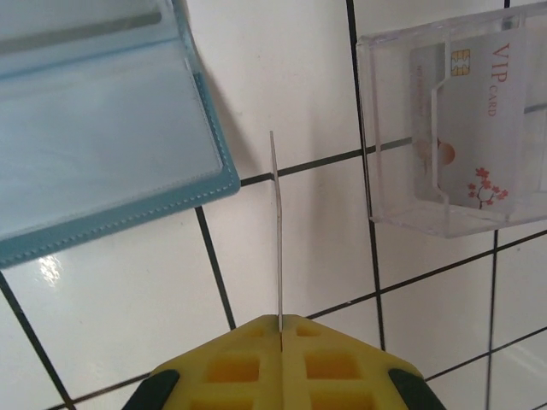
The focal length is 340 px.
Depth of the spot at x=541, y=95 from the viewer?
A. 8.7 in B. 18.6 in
A.
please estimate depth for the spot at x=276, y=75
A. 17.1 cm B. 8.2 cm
A.
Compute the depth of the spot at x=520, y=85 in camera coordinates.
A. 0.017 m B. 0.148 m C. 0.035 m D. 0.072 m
B.
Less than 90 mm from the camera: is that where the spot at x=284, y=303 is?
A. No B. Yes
A.
